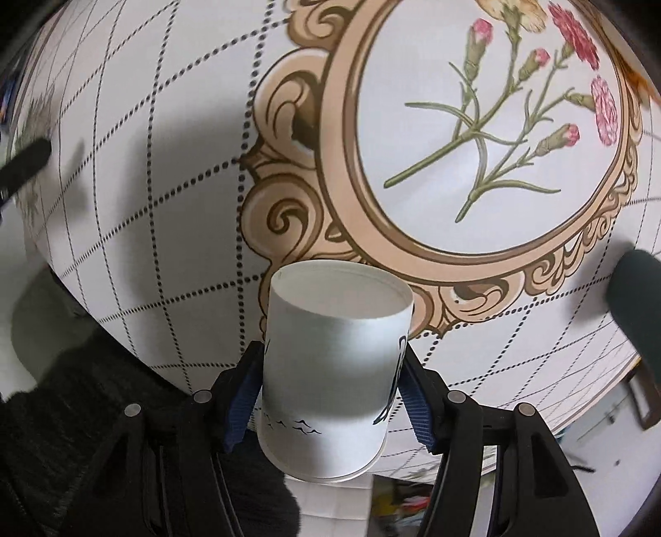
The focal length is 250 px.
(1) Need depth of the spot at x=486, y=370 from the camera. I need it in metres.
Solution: Approximately 0.147 m.
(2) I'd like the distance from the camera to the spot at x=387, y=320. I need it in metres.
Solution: 0.076 m or so.
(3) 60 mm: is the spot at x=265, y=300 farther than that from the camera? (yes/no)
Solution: Yes
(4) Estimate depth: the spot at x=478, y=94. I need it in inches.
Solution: 2.9 in from the camera.
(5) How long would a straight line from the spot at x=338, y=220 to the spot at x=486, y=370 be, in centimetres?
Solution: It's about 14.4 cm.
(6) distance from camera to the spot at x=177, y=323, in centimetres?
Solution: Around 15.1 cm.
